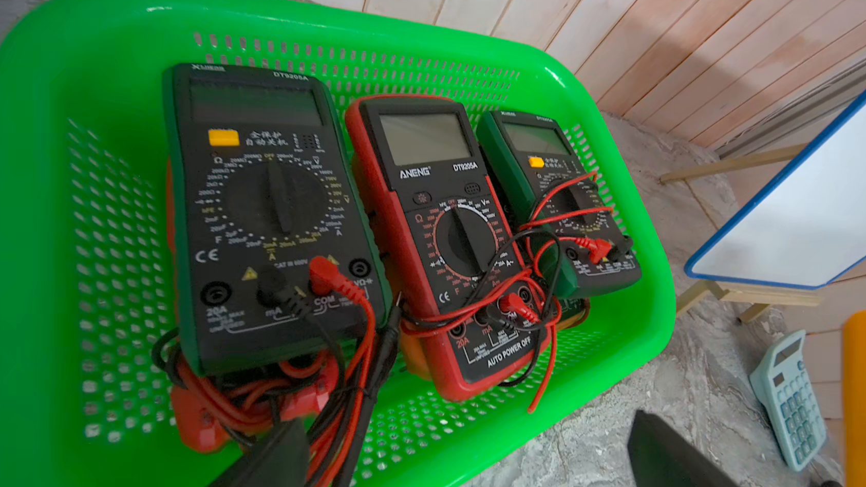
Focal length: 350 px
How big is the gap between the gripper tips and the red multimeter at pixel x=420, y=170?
The fingertips are 0.153m from the red multimeter at pixel x=420, y=170.
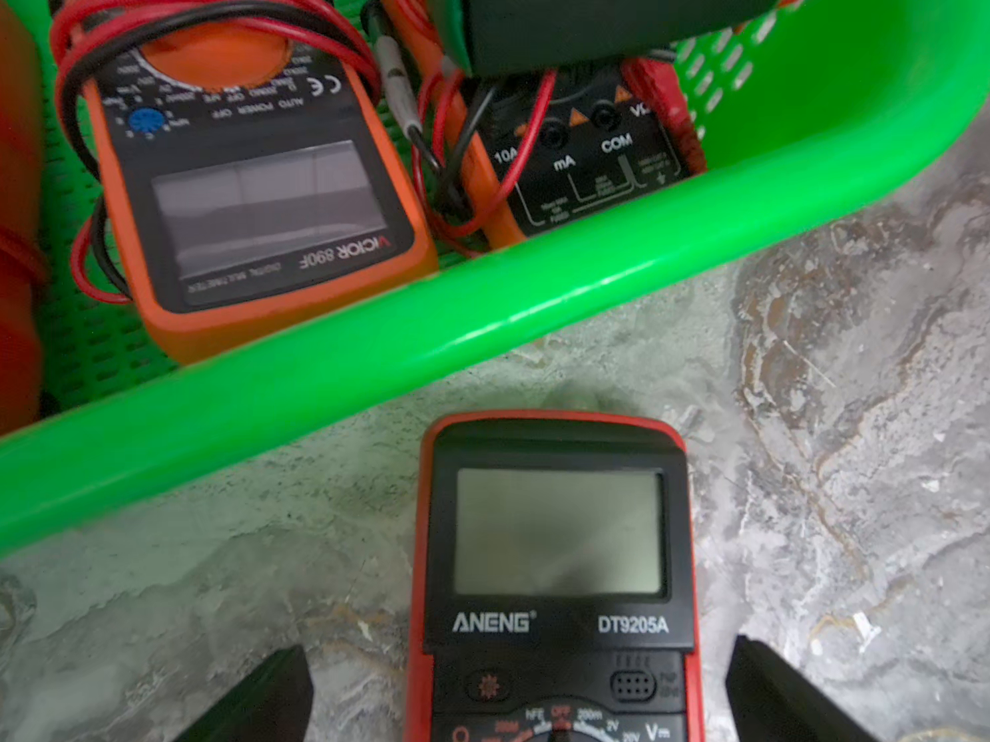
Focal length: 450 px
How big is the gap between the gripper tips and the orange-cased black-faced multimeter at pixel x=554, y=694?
The fingertips are 0.035m from the orange-cased black-faced multimeter at pixel x=554, y=694.
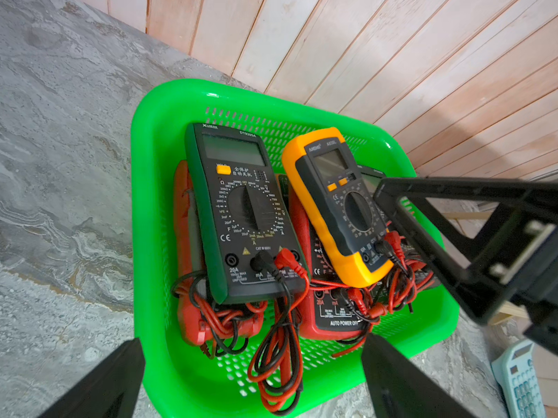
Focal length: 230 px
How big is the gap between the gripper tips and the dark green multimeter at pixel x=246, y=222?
The fingertips are 0.103m from the dark green multimeter at pixel x=246, y=222.
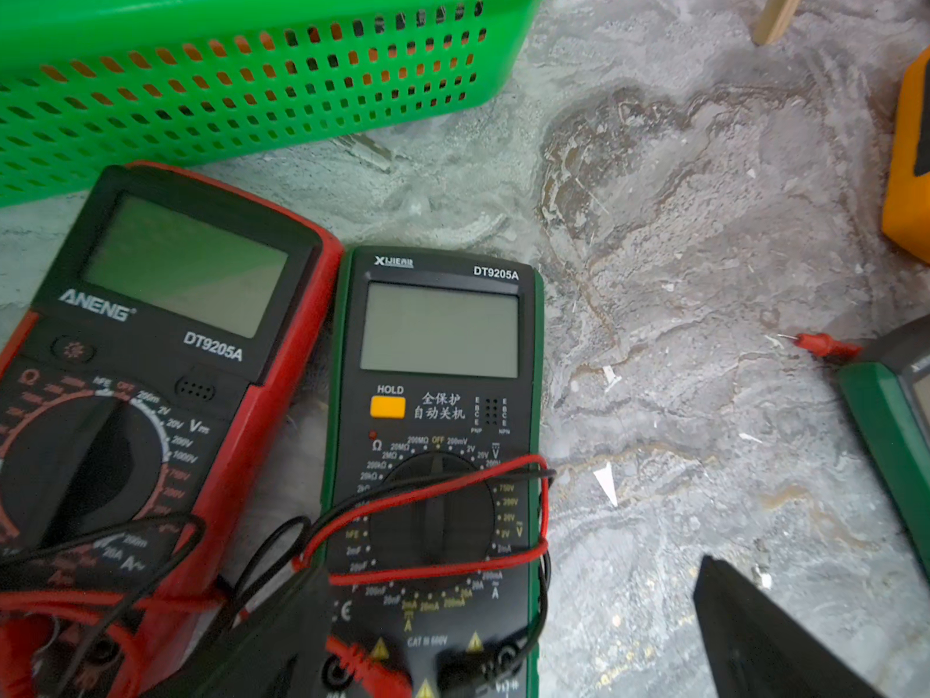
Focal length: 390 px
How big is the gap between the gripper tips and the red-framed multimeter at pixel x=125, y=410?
The fingertips are 0.138m from the red-framed multimeter at pixel x=125, y=410.
